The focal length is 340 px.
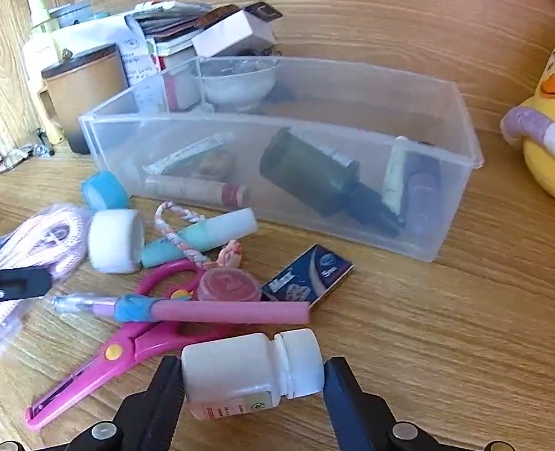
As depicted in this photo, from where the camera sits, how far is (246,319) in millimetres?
139

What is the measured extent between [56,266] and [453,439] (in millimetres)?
229

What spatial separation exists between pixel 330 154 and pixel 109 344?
14.7 cm

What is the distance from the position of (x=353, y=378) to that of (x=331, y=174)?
114 millimetres

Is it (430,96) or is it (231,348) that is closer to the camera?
(231,348)

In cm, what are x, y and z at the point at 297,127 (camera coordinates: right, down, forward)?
(1.0, -5.0, 16.8)

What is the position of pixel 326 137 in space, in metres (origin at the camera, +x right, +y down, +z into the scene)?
(0.025, -0.044, 0.167)

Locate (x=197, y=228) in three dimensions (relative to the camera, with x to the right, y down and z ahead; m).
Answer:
(-0.046, 0.001, 0.195)

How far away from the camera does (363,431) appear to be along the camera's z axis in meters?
0.068

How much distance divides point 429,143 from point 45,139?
0.482 m

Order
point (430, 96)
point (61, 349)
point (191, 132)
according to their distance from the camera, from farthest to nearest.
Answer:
point (430, 96)
point (191, 132)
point (61, 349)

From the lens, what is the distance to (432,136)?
285mm

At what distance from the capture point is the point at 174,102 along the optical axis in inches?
12.31

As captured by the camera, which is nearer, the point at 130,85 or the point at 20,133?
the point at 130,85

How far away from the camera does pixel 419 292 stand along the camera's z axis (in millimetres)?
175

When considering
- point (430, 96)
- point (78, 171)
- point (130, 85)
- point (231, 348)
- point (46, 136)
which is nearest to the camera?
point (231, 348)

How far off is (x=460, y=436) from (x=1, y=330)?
0.250m

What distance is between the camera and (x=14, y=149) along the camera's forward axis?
405mm

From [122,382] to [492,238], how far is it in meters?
0.247

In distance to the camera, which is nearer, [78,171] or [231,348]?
[231,348]

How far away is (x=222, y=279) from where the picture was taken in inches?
6.47

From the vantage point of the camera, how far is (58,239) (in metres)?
0.184

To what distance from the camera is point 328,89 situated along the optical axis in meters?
0.300
